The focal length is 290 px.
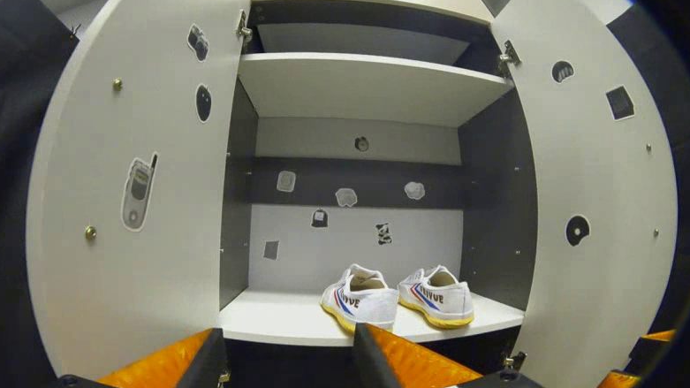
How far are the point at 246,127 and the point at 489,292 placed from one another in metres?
0.614

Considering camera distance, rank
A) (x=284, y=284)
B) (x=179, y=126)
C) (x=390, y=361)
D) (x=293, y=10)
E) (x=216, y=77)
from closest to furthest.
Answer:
(x=390, y=361)
(x=179, y=126)
(x=216, y=77)
(x=293, y=10)
(x=284, y=284)

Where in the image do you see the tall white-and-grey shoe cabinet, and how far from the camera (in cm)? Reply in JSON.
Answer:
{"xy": [367, 87], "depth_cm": 48.8}

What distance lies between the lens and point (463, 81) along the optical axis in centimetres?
45.3

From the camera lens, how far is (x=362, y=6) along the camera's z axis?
0.446 m

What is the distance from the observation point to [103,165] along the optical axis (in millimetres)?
113

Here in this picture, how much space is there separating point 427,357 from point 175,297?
206mm

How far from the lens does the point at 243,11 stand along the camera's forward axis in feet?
1.193

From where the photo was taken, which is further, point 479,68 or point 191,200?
point 479,68

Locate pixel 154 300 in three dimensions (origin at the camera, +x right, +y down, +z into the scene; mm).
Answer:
(-138, 91, 161)

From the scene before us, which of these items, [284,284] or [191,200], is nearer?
[191,200]

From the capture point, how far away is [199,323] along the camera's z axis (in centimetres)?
24.2

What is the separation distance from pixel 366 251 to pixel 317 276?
0.124 m

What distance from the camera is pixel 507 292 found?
436mm

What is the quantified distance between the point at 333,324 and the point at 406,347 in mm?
302

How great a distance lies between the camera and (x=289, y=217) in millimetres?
598

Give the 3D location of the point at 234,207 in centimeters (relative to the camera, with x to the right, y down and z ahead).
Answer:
(-18.9, 2.6, 45.9)

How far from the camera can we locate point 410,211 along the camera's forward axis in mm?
639
